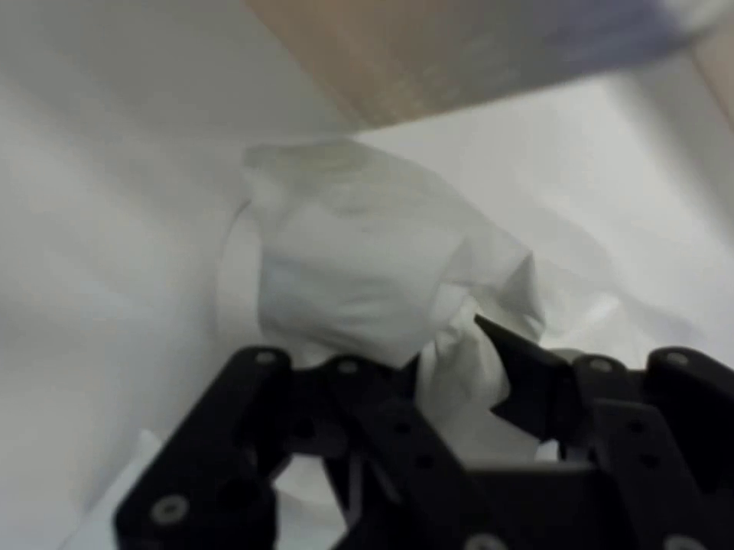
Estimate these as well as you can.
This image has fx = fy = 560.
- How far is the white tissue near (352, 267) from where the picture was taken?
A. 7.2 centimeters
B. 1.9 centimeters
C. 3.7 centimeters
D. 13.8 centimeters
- D
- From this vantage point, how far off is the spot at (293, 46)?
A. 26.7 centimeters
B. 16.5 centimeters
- B
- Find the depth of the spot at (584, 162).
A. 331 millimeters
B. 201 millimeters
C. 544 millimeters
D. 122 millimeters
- B
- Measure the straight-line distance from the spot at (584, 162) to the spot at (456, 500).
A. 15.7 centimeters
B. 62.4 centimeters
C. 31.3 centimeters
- A
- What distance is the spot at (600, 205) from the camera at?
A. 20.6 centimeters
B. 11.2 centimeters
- A
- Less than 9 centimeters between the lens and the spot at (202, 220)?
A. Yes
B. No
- B
